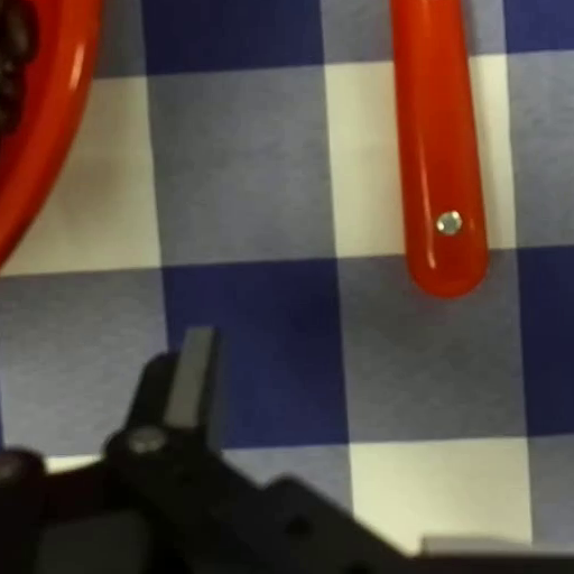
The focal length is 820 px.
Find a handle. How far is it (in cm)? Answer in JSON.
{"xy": [447, 248], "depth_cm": 17.5}
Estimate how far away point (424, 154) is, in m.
0.17
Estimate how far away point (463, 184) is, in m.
0.17
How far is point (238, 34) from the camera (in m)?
0.18
